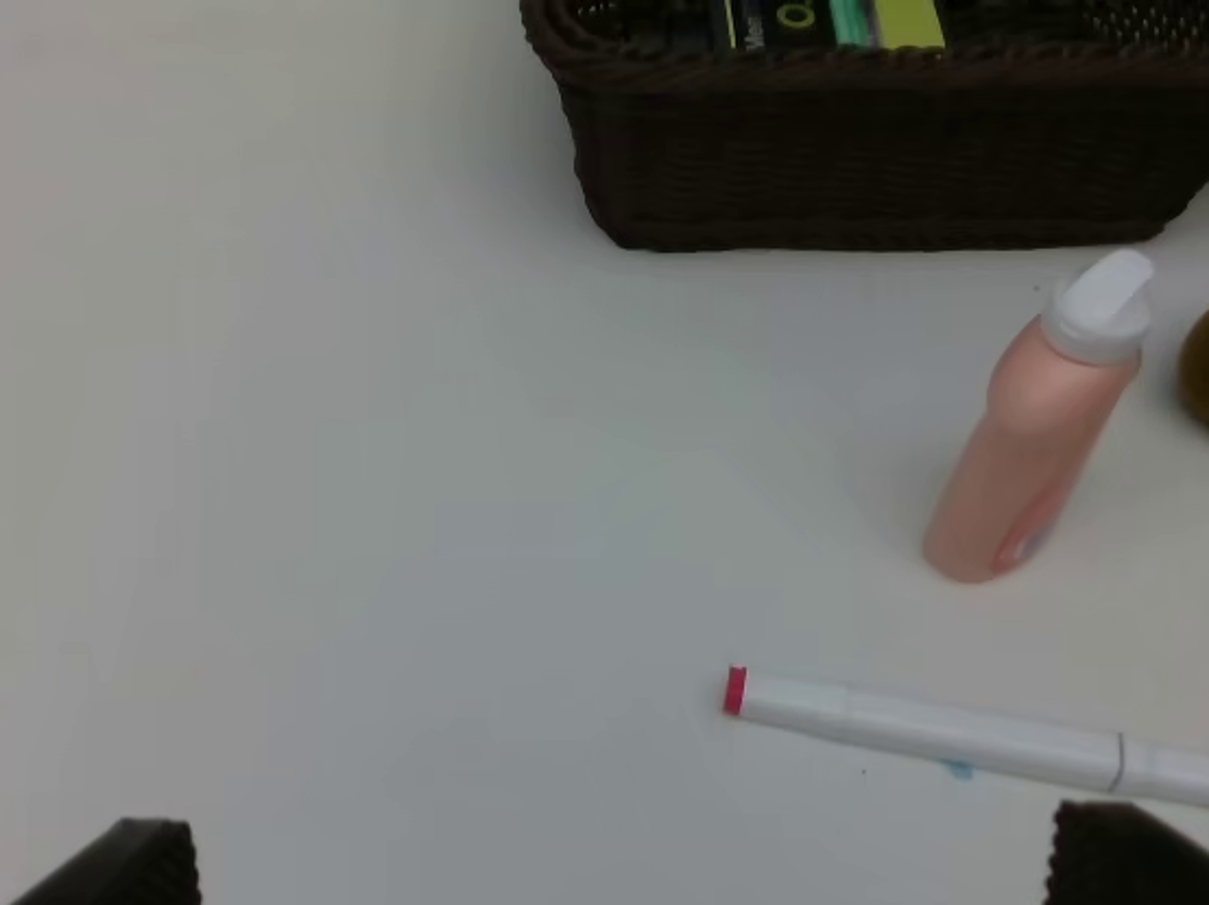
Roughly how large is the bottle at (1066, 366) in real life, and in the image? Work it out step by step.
True span ≈ 12.4 cm
Endpoints: (954, 579), (1129, 249)
Span in the image = √((1129 − 954)² + (579 − 249)²) = 374 px
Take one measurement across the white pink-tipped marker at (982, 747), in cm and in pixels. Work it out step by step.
True span ≈ 1.7 cm
Endpoints: (979, 770), (988, 717)
Span in the image = √((988 − 979)² + (770 − 717)²) = 54 px
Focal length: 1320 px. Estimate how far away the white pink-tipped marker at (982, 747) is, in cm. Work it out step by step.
Depth = focal length × true span ÷ span in the image = 1320 × 1.7 ÷ 54 = 41.6 cm
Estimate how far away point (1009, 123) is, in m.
0.50
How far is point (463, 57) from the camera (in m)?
0.64
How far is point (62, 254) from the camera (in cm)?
55.5
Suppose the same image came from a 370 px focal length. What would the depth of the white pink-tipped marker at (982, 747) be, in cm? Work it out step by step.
Depth = focal length × true span ÷ span in the image = 370 × 1.7 ÷ 54 = 11.6 cm
